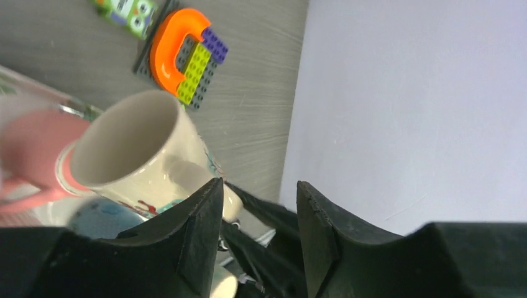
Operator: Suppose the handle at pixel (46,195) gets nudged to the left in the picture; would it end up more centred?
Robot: no
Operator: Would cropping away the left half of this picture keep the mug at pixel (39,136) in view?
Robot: no
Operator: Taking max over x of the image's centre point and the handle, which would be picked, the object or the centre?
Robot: the centre
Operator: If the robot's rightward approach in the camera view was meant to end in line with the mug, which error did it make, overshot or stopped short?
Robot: overshot
